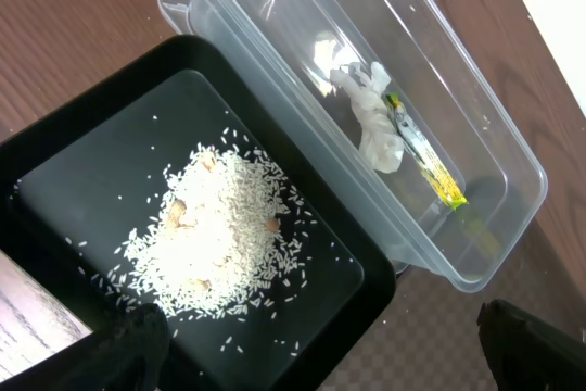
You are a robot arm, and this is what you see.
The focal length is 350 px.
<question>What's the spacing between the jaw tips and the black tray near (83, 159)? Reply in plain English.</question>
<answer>The black tray near (83, 159) sits 24.4 centimetres from the gripper's fingertips.</answer>
